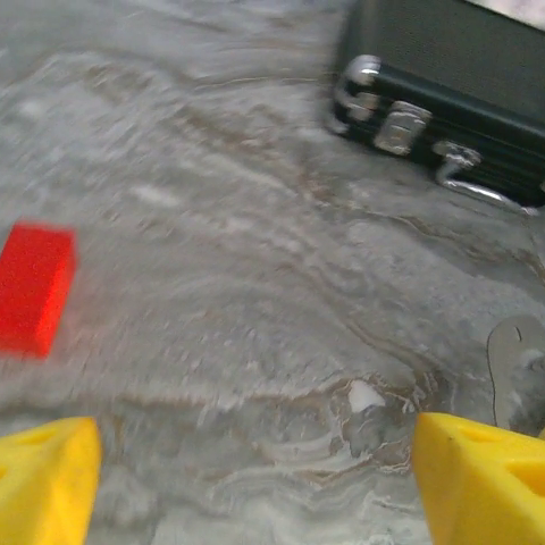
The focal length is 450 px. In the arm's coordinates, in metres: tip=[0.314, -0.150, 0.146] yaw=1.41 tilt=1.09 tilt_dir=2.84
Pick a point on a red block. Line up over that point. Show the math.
Red block: pixel (24, 287)
Going straight down, the gripper lands at: (178, 519)
Error right in the picture ≈ -0.083 m
Error up in the picture ≈ 0.088 m
Picture right, in the arm's axes = (cos(yaw), sin(yaw)) = (cos(1.41), sin(1.41)) = (0.160, 0.987)
Picture up, in the arm's axes = (-sin(yaw), cos(yaw)) = (-0.987, 0.160)
Move = error right * picture right + error up * picture up = -0.083 * (0.160, 0.987) + 0.088 * (-0.987, 0.160) = (-0.100, -0.068) m
Goal = tip + move = (0.314, -0.150) + (-0.100, -0.068) = (0.214, -0.218) m
Distance to move = sqrt((-0.100)^2 + (-0.068)^2) = 0.121 m
Lined up before the move (within 0.02 m)? 0.121 >= 0.02, so no
